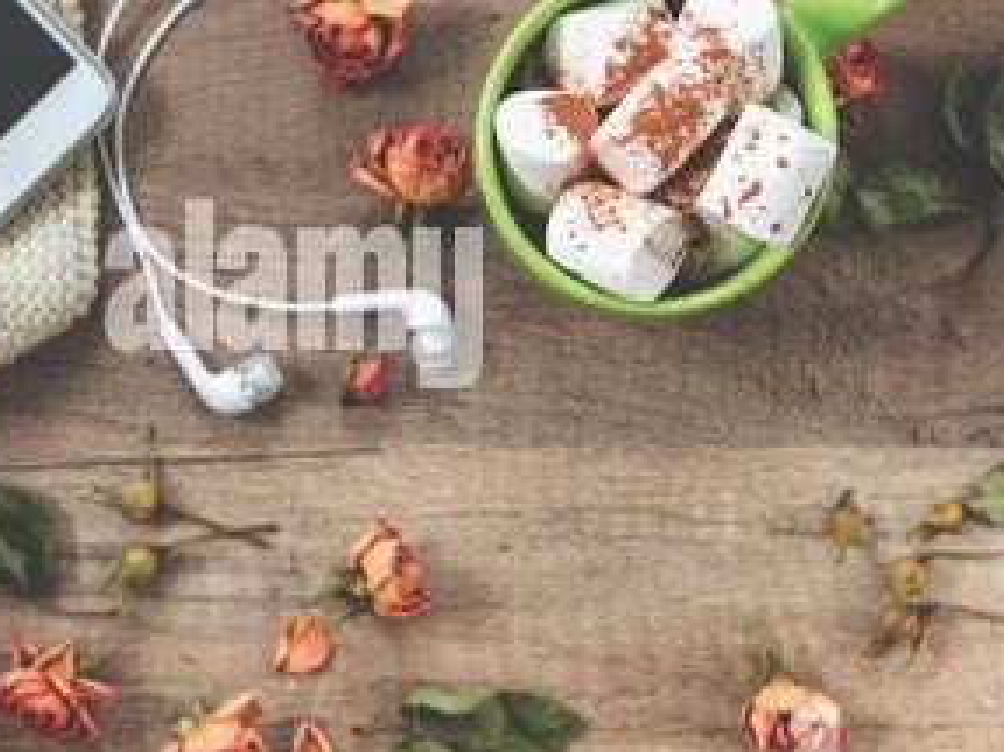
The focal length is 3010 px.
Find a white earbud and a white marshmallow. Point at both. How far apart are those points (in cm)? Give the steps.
White earbud: at (225, 382), depth ≈ 82.8 cm
White marshmallow: at (662, 124), depth ≈ 76.4 cm
Offset in the image plane ≈ 13.1 cm
Depth offset = 82.8 - 76.4 = 6.4 cm
Straight-line distance = √(offset in the image plane² + depth offset²) = √(13.1² + 6.4²) = 14.6 cm
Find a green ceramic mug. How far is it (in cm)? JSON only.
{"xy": [806, 75], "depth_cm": 77.6}
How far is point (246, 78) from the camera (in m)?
0.840
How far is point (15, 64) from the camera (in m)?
0.827
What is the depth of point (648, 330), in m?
0.836
